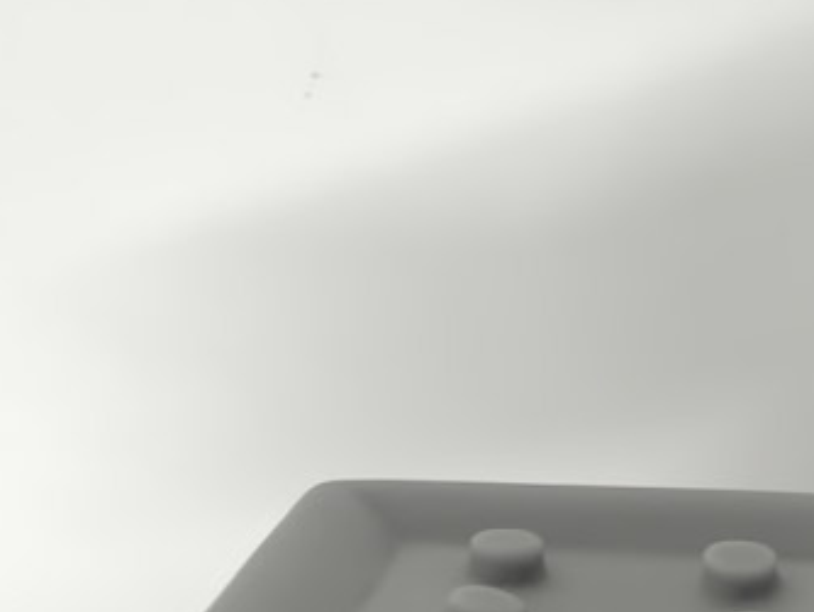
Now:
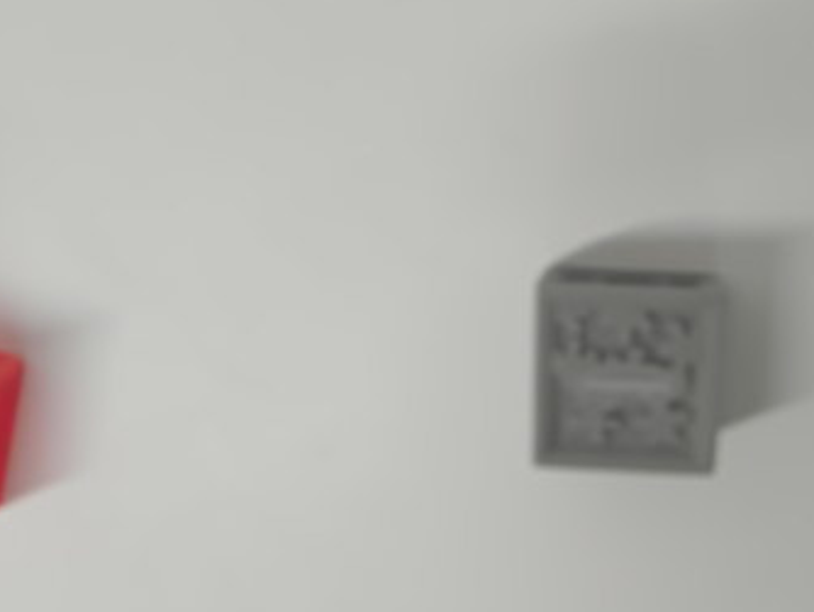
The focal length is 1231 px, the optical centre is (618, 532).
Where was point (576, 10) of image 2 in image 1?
out of view
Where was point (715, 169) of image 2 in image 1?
[811, 141]
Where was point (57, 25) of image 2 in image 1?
out of view
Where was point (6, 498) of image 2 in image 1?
out of view
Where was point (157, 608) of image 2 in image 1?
out of view
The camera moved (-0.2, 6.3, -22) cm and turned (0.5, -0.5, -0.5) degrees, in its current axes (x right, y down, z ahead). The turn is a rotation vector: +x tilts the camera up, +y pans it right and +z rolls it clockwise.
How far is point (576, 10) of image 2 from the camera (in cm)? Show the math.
Same point in image 1: out of view, so can't triangulate
Depth ≈ 37.6 cm
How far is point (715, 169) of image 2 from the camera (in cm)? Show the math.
Same point in image 1: (811, 141)
Lens distortion: small
Corrected for the turn = (811, 141) rotated by (-0.5, 0.5, 0.5) degrees = (825, 154)
Shift in x = 825 − 715 = 110 px
Pixels from centre = 825 − 618 = 207 px
Depth = (focal length × move right − pixels from centre × move ahead) / shift = (1231 × (-0.2) − 207 × (-22)) / 110 = (-246.2 − (-4554)) / 110 = 4307.8 / 110 = 39.2 cm
